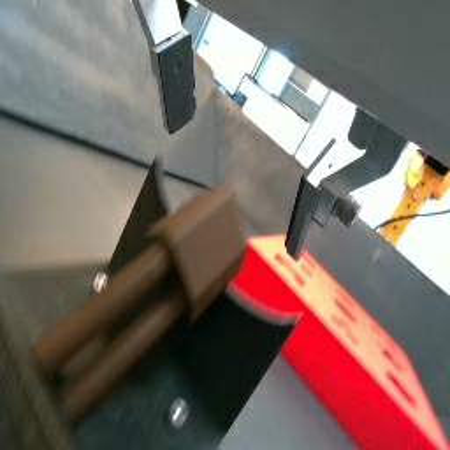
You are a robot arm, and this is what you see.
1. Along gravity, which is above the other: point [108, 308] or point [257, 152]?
point [257, 152]
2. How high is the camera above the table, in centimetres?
10.5 centimetres
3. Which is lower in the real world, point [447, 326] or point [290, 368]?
point [290, 368]
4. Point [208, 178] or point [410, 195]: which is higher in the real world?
point [410, 195]
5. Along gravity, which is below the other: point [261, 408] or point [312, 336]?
point [261, 408]
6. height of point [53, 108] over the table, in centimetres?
2.0 centimetres
